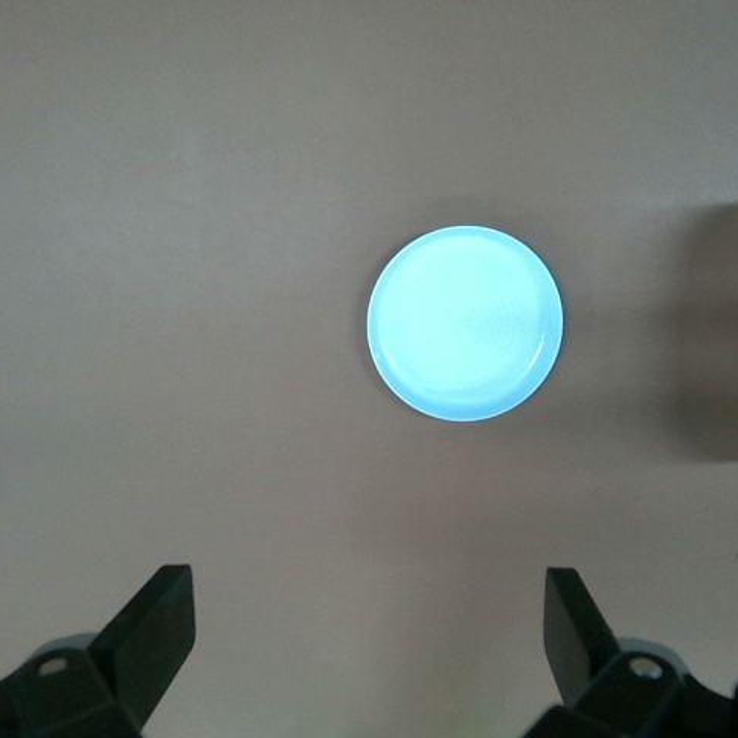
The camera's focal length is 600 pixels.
The estimated width of the blue plate is 18.6 cm.
The blue plate lies at roughly 57.5 cm from the camera.
